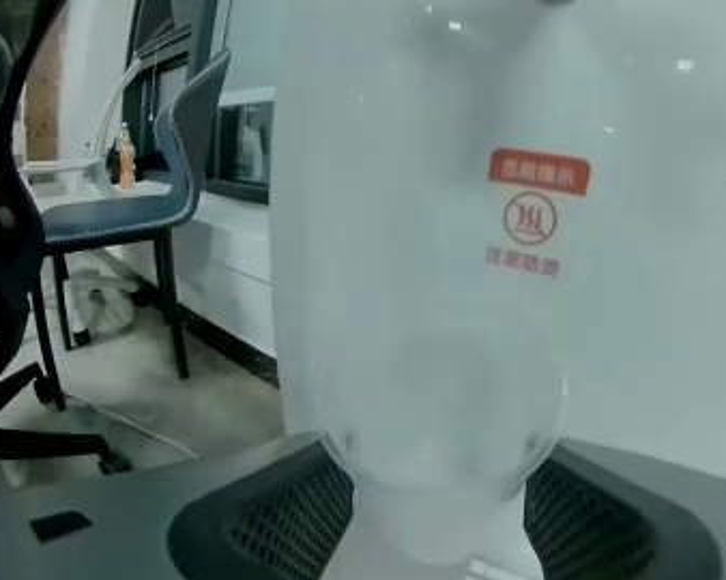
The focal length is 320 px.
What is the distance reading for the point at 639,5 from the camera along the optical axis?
0.188 ft

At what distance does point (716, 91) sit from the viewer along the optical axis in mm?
51

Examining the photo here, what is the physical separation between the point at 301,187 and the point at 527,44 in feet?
0.315

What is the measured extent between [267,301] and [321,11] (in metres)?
0.702

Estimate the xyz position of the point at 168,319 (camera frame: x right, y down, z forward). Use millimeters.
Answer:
(-507, 75, 821)

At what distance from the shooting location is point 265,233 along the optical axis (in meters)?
0.767

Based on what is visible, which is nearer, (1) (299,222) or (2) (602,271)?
(2) (602,271)

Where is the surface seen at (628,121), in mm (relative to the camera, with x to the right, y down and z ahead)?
(80, -54, 72)

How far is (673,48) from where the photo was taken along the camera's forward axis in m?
0.056

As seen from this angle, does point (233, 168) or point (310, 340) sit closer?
point (310, 340)

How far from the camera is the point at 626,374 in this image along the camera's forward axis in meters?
0.089

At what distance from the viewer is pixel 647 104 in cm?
6.6

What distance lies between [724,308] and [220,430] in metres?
0.877

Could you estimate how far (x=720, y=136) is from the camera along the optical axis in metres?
0.054

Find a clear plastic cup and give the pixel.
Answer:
(445, 435)

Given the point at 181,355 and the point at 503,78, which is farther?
the point at 181,355

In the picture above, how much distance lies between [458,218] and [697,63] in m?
0.099

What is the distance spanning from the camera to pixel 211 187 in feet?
4.350
